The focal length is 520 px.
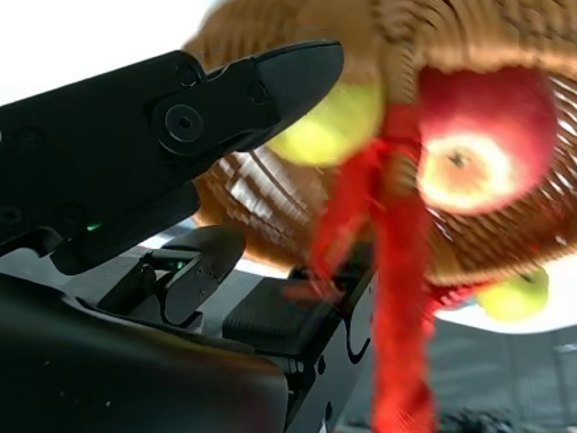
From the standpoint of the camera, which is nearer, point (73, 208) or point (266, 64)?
point (73, 208)

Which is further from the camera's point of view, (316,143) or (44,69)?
(44,69)

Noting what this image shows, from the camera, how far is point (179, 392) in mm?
68

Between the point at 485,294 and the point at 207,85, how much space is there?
37.0 centimetres

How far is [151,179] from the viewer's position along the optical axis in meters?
0.085

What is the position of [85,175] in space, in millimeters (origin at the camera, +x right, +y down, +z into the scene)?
(-31, -6, 79)

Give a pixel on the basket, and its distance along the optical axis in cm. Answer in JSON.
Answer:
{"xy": [552, 23], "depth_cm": 14.3}

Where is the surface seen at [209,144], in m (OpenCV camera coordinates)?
(-0.014, -0.012, 0.091)

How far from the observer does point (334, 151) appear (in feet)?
0.507

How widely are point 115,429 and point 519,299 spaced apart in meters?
0.388

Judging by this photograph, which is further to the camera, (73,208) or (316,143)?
(316,143)

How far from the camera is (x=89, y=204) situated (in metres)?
0.079

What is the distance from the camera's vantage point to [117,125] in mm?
82

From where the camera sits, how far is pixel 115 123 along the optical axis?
0.269 feet

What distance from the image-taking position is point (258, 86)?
0.321 feet

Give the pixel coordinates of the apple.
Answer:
(479,150)

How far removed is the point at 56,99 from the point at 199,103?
0.023 m

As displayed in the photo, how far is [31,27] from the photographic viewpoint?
0.265 meters
